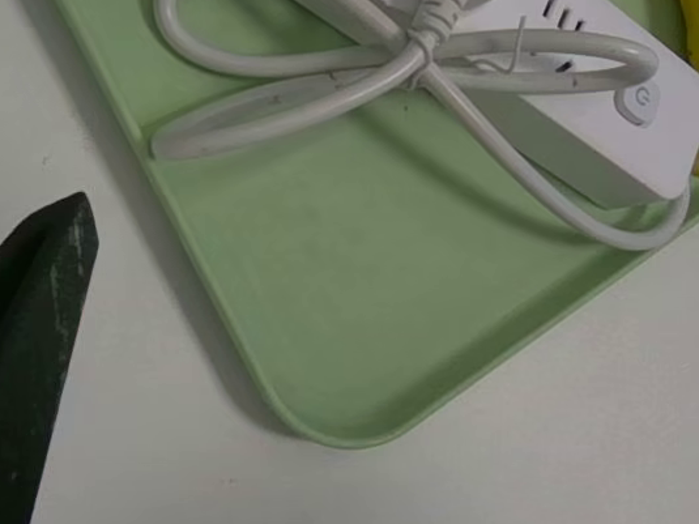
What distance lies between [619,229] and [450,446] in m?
0.103

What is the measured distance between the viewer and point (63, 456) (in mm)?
228

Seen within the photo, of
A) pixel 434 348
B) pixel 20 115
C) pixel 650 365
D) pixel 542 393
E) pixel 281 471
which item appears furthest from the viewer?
pixel 650 365

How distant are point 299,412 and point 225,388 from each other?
24 mm

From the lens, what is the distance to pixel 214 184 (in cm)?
24.6

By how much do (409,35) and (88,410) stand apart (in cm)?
13.5

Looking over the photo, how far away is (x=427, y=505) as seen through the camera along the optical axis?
0.276 metres

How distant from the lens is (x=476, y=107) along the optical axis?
0.243 m

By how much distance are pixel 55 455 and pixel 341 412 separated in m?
0.084

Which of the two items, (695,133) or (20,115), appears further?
(695,133)

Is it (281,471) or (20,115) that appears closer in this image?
(20,115)

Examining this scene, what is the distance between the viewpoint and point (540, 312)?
0.291 m

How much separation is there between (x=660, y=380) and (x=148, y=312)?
0.643ft

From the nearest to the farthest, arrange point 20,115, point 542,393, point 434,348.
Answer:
point 20,115 → point 434,348 → point 542,393

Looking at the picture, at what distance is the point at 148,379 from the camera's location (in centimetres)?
23.8

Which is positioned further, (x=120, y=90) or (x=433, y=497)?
(x=433, y=497)

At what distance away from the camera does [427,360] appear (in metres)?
0.275

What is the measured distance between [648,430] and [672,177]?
9.9 centimetres

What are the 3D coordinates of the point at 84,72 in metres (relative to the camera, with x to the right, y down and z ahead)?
(-0.074, -0.053, 0.233)

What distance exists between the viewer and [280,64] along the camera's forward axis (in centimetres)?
23.9

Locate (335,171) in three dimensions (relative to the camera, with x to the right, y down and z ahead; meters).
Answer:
(-0.004, -0.028, 0.262)

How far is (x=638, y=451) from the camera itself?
1.035 feet

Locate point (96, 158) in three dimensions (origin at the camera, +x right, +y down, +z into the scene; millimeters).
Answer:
(-70, -29, 234)
